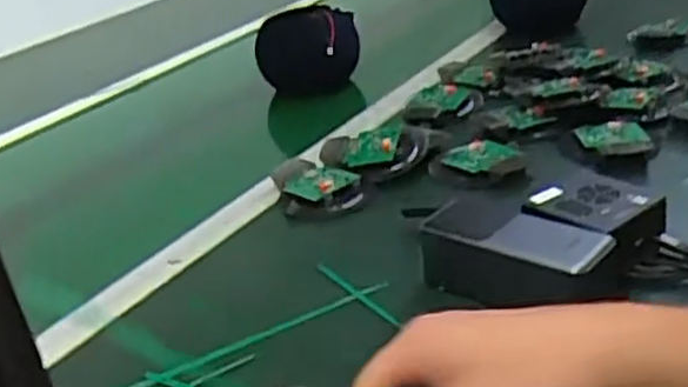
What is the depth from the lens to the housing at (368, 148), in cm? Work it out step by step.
Edge pixels: (324, 166), (429, 138)
True span across the view ≈ 10.7 cm
Apparent span = √((429 - 324)² + (166 - 138)²) = 109 px
Focal length ≈ 800 px
Distance = focal length · true span / apparent span = 800 · 10.7 / 109 = 78.5 cm
